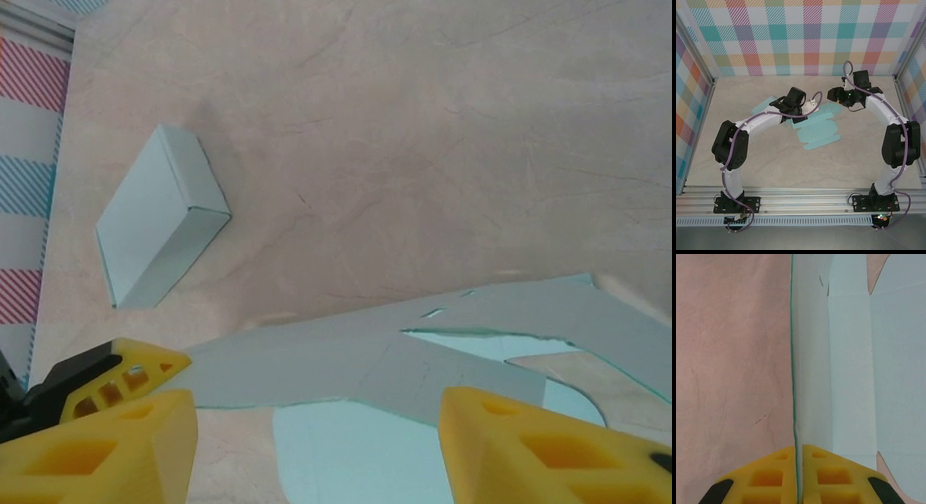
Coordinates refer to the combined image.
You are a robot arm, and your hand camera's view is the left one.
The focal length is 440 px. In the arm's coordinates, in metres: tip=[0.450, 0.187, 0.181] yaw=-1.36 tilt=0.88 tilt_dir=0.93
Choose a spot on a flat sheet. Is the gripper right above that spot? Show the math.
Flat sheet: pixel (392, 462)
Where the gripper would land: (476, 367)
Error right in the picture ≈ -0.079 m
Error up in the picture ≈ -0.067 m
Picture right, in the arm's axes = (cos(yaw), sin(yaw)) = (cos(-1.36), sin(-1.36)) = (0.209, -0.978)
Picture up, in the arm's axes = (-sin(yaw), cos(yaw)) = (0.978, 0.209)
Move = error right × picture right + error up × picture up = -0.079 × (0.209, -0.978) + (-0.067) × (0.978, 0.209) = (-0.082, 0.063) m
New position = tip + move = (0.450, 0.187) + (-0.082, 0.063) = (0.368, 0.250) m
Distance to move = √((-0.082)² + 0.063²) = 0.103 m
Lined up (within 0.02 m)? 0.103 ≥ 0.02, so no
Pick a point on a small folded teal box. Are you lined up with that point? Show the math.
Small folded teal box: pixel (161, 216)
Where the gripper would land: (476, 367)
Error right in the picture ≈ -0.271 m
Error up in the picture ≈ 0.106 m
Picture right, in the arm's axes = (cos(yaw), sin(yaw)) = (cos(-1.36), sin(-1.36)) = (0.209, -0.978)
Picture up, in the arm's axes = (-sin(yaw), cos(yaw)) = (0.978, 0.209)
Move = error right × picture right + error up × picture up = -0.271 × (0.209, -0.978) + 0.106 × (0.978, 0.209) = (0.047, 0.287) m
New position = tip + move = (0.450, 0.187) + (0.047, 0.287) = (0.497, 0.474) m
Distance to move = √(0.047² + 0.287²) = 0.291 m
Lined up (within 0.02 m)? 0.291 ≥ 0.02, so no
